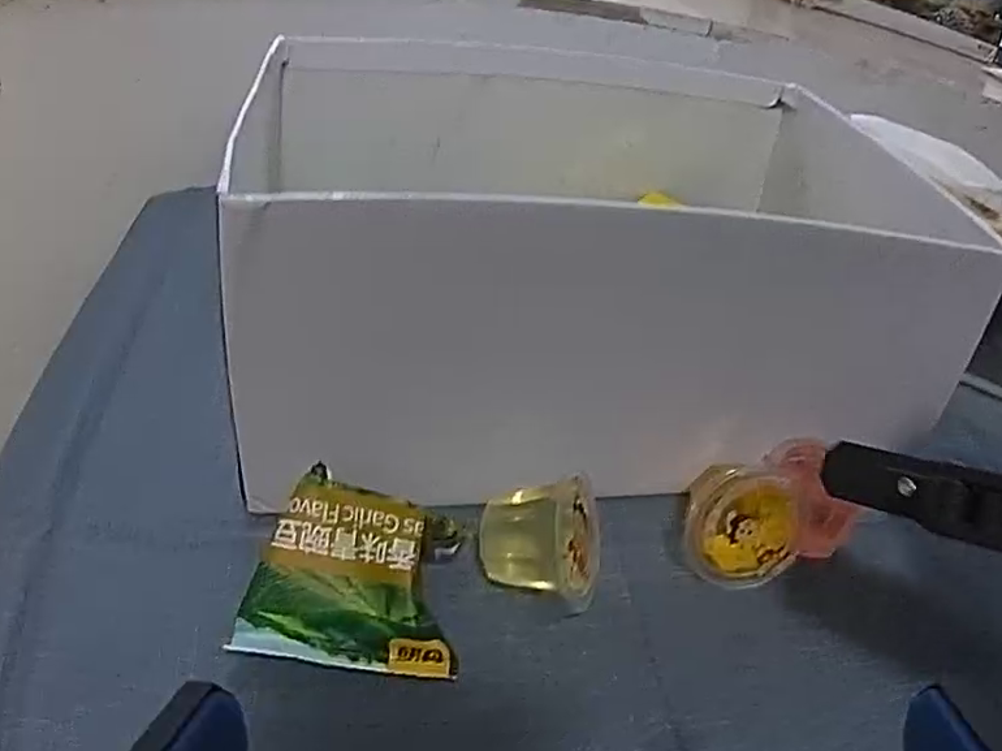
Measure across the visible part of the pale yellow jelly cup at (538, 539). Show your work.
True size ≈ 3.5 cm
Endpoints: (538, 486), (538, 594)
Apparent size = 594 − 486 = 108 px
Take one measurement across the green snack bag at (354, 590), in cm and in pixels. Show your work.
True size ≈ 5.4 cm
Endpoints: (341, 667), (372, 492)
Apparent size = √((372 − 341)² + (667 − 492)²) = 178 px
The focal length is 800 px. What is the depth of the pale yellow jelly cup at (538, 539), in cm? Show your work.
Distance from the camera = focal length × true size ÷ apparent size = 800 × 3.5 ÷ 108 = 25.9 cm
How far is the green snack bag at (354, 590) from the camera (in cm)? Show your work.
Distance from the camera = focal length × true size ÷ apparent size = 800 × 5.4 ÷ 178 = 24.3 cm
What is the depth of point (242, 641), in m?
0.222
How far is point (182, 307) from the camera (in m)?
0.351
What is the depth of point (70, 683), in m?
0.199
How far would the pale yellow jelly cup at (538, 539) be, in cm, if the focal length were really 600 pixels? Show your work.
Distance from the camera = focal length × true size ÷ apparent size = 600 × 3.5 ÷ 108 = 19.4 cm
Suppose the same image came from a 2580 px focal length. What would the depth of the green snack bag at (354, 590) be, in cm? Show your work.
Distance from the camera = focal length × true size ÷ apparent size = 2580 × 5.4 ÷ 178 = 78.3 cm
